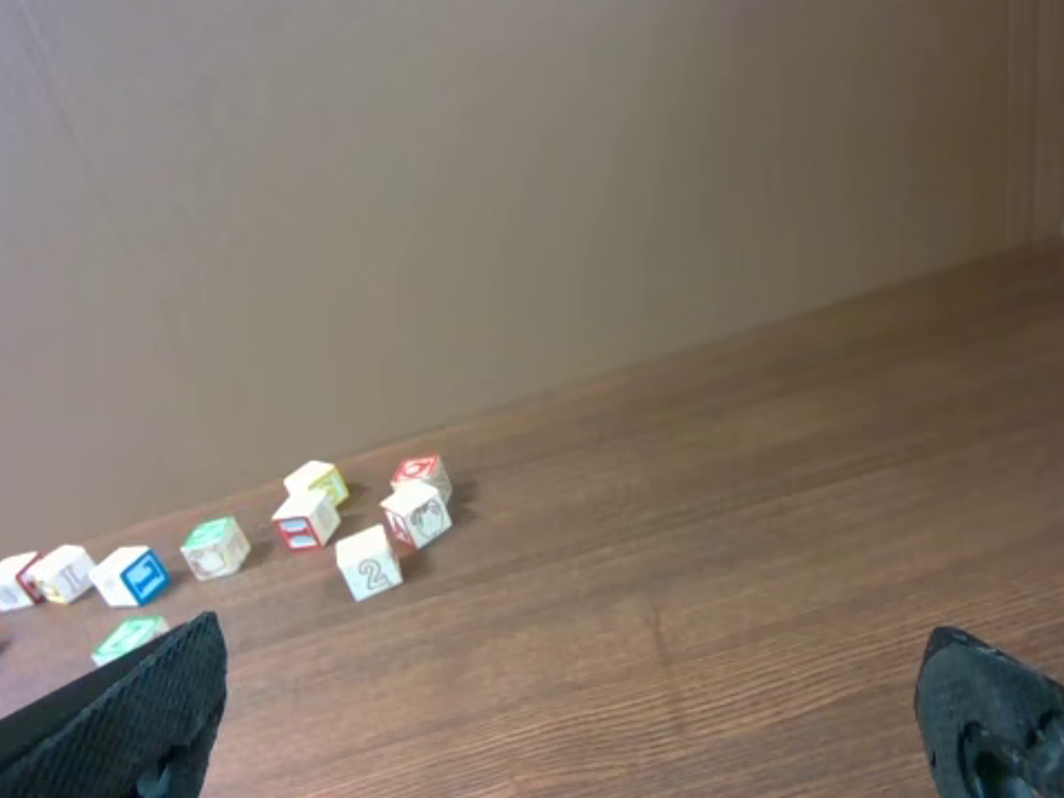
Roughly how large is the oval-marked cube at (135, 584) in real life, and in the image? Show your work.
Actual size: about 4.2 cm
Edges: (113, 554), (149, 602)
Size in pixels = sqrt((149 - 113)^2 + (602 - 554)^2) = 60 px
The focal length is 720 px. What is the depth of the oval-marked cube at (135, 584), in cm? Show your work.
Depth = focal length * actual size / size in pixels = 720 * 4.2 / 60 = 50.4 cm
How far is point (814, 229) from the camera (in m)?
0.617
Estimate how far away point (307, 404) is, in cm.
61.0
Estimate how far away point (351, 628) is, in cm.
41.5
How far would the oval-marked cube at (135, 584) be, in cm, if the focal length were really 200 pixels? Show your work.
Depth = focal length * actual size / size in pixels = 200 * 4.2 / 60 = 14.0 cm
